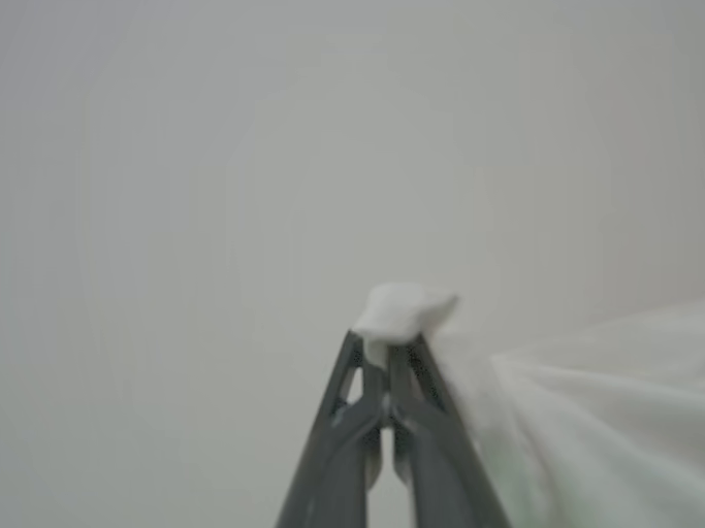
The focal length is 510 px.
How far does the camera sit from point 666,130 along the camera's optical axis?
43.4 cm

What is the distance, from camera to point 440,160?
1.417 feet

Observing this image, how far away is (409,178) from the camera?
1.405ft

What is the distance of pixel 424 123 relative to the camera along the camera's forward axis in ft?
1.41

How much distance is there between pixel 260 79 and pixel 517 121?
0.729 ft

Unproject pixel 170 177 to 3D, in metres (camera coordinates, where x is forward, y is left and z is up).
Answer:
(0.407, 0.143, 0.069)

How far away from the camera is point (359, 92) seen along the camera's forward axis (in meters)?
0.42

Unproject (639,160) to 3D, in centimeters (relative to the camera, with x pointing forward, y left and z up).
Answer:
(43.7, -25.7, 9.4)

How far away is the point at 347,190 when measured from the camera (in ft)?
1.39

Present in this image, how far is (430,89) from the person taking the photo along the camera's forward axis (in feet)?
1.41

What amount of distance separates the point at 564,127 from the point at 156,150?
1.132 feet

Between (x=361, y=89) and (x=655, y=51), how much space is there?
271 mm

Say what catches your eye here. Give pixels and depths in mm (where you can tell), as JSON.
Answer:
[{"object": "plain pale wall", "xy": [138, 108], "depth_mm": 411}, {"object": "garment", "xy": [687, 459]}]

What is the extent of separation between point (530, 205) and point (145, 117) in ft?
1.07

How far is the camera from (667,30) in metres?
0.43
